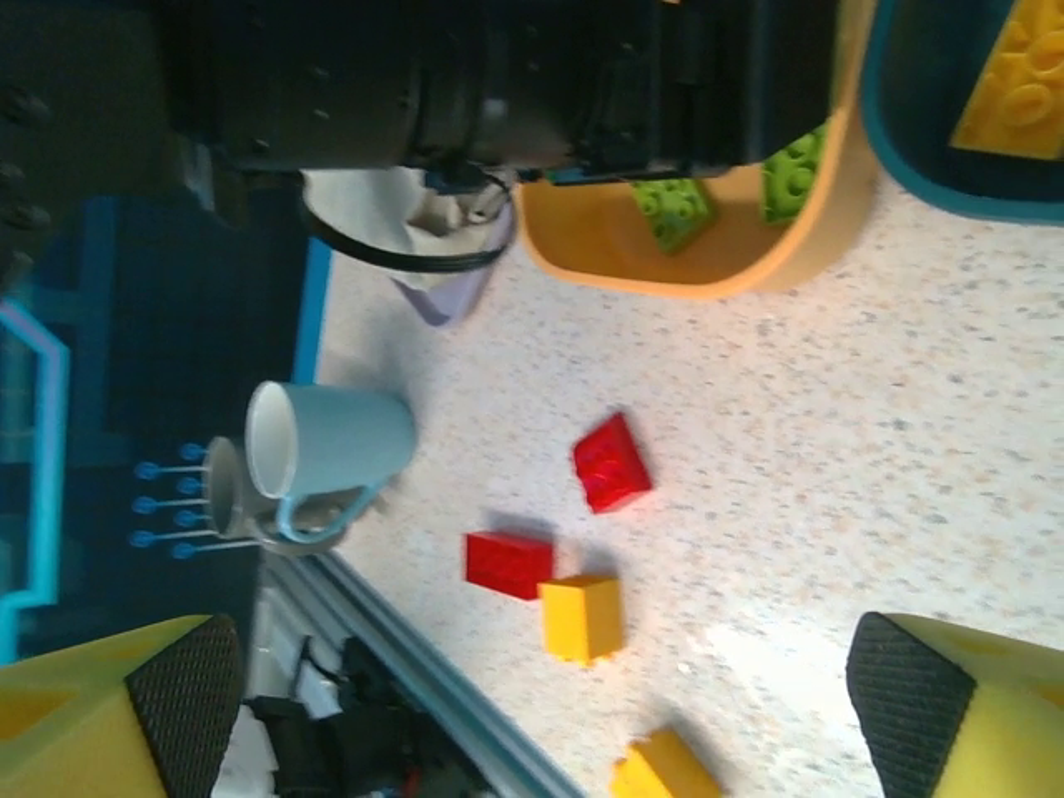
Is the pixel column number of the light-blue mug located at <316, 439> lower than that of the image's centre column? yes
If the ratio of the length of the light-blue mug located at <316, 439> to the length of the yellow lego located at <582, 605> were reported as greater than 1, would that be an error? no
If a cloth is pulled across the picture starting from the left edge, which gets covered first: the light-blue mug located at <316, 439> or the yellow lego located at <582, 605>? the light-blue mug
